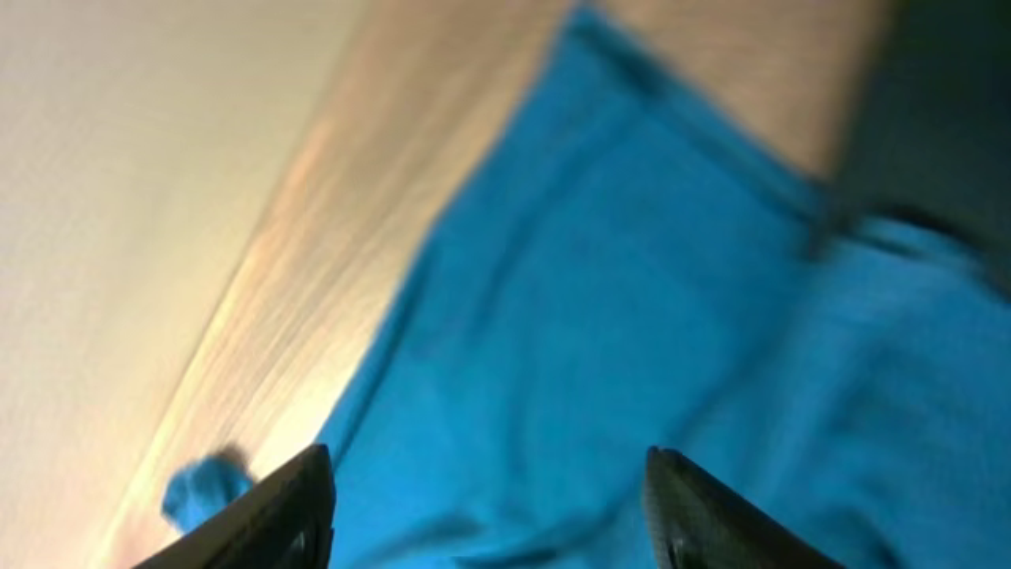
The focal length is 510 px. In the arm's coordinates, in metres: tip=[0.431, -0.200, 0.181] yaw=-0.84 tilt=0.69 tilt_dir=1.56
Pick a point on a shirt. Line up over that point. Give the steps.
Shirt: pixel (601, 316)
Where the gripper would land: (699, 357)
Gap right in the image: about -0.052 m
Gap up in the image: about 0.020 m
Image right, in the arm's axes = (cos(yaw), sin(yaw)) = (cos(-0.84), sin(-0.84)) = (0.667, -0.745)
Image up, in the arm's axes = (-sin(yaw), cos(yaw)) = (0.745, 0.667)
Move = gap right * image right + gap up * image up = -0.052 * (0.667, -0.745) + 0.020 * (0.745, 0.667) = (-0.020, 0.052) m
Target = tip + move = (0.431, -0.200) + (-0.020, 0.052) = (0.411, -0.148) m
Length of the move = sqrt((-0.020)^2 + 0.052^2) = 0.056 m
Lined up before moving (within 0.02 m)? 0.056 >= 0.02, so no
